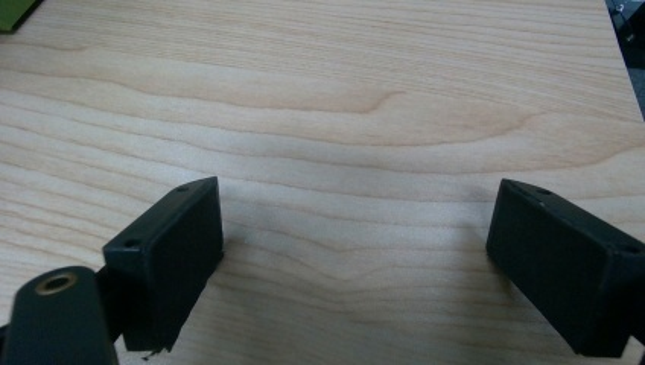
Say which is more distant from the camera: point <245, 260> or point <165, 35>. point <165, 35>
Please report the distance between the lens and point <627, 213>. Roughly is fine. 10 cm
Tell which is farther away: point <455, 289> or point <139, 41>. point <139, 41>
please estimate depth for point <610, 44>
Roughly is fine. 14 cm
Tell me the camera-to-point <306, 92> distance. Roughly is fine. 13 cm
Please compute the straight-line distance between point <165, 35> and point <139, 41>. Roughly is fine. 1 cm
